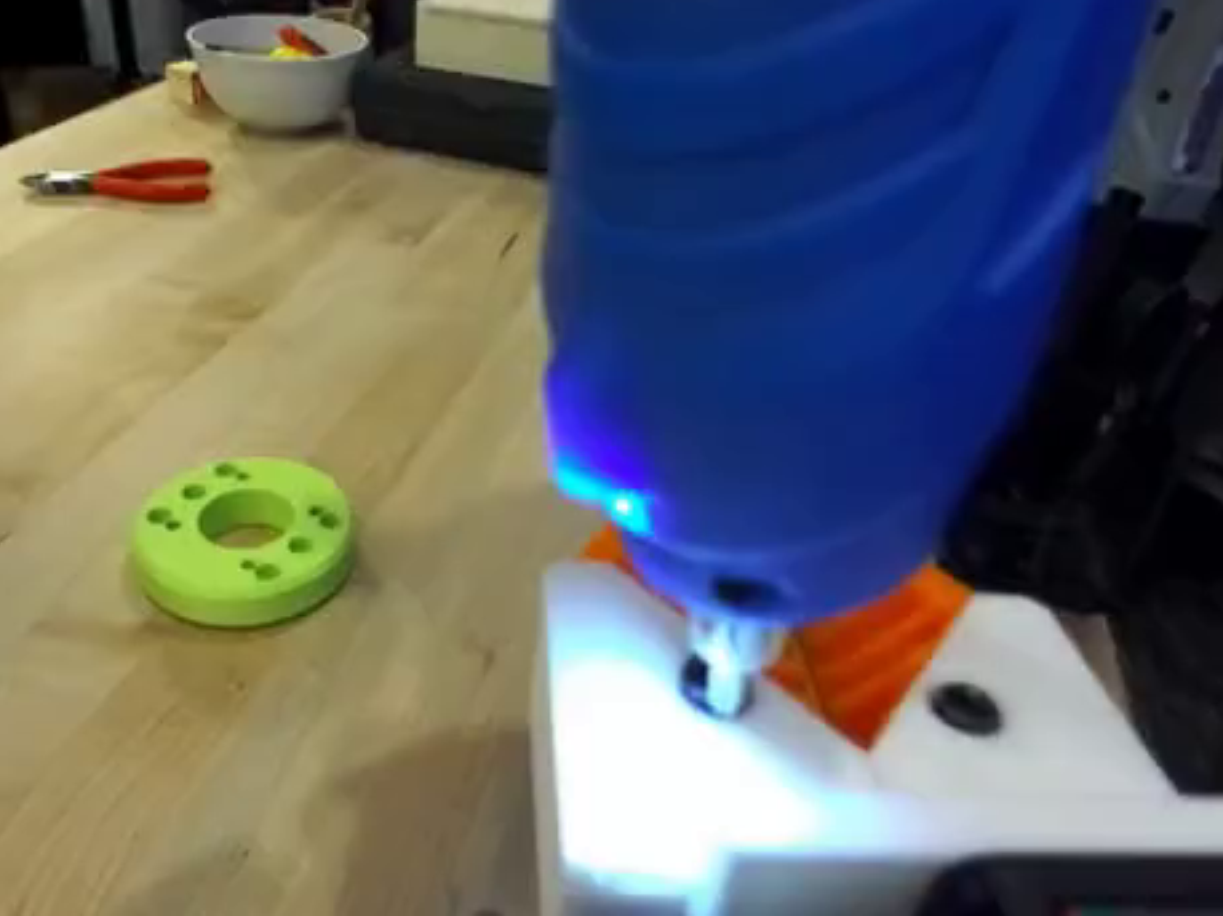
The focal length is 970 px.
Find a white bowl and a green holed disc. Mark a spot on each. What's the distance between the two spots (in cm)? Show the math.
White bowl: at (276, 92), depth ≈ 80.2 cm
Green holed disc: at (247, 527), depth ≈ 41.6 cm
Gap across the image ≈ 33.5 cm
Depth gap = 80.2 - 41.6 = 38.6 cm
Distance = √(gap across the image² + depth gap²) = √(33.5² + 38.6²) = 51.1 cm
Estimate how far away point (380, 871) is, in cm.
29.9
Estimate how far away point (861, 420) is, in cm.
9.4
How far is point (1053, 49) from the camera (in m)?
0.079
